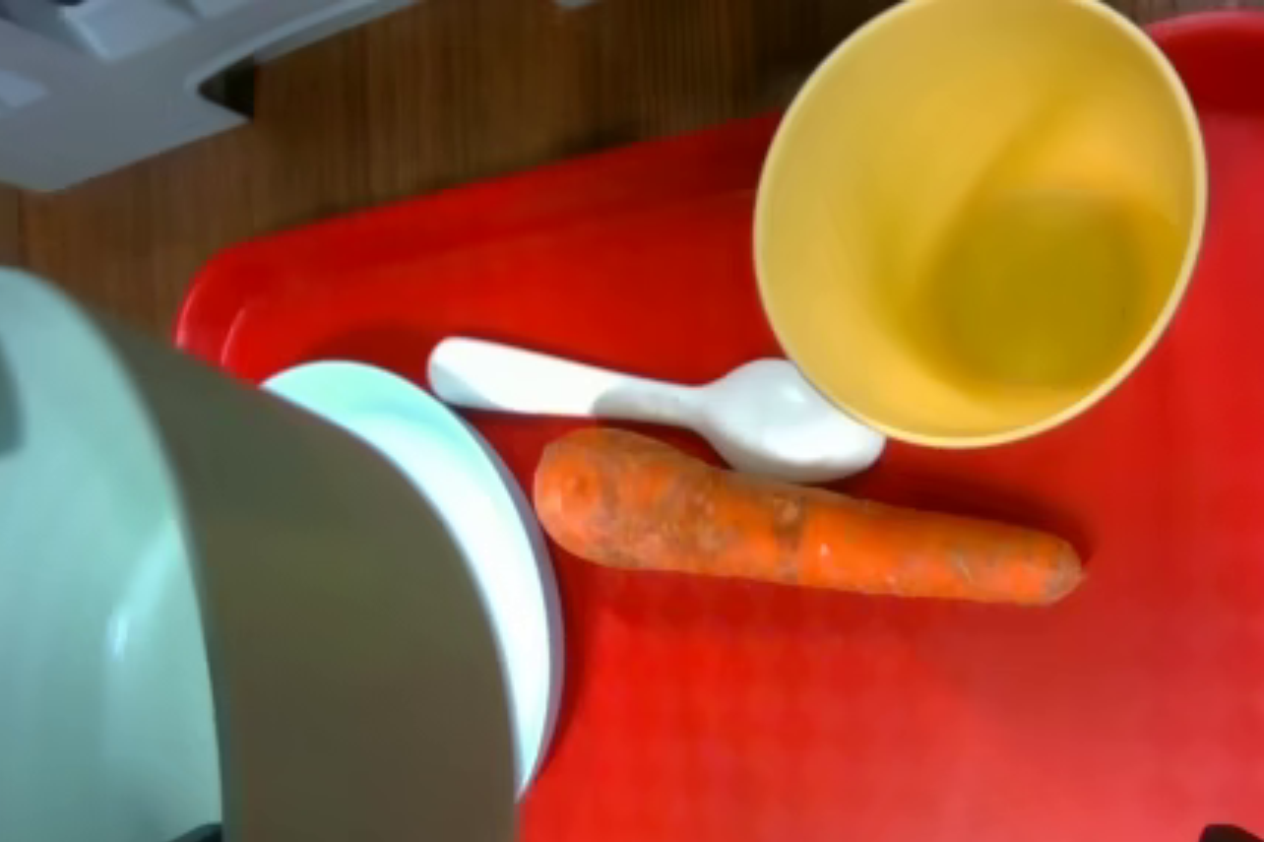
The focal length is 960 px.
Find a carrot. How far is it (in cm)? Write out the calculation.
Location: (639, 506)
Edges: (537, 482), (1070, 589)
Size in pixels = √((1070 - 537)² + (589 - 482)²) = 544 px
Actual size ≈ 14.1 cm
Distance = focal length · actual size / size in pixels = 960 · 14.1 / 544 = 24.9 cm
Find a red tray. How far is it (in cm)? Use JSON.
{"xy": [875, 799], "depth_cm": 26.7}
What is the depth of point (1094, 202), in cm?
22.0
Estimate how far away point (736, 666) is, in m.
0.283
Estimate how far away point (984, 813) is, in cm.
25.3
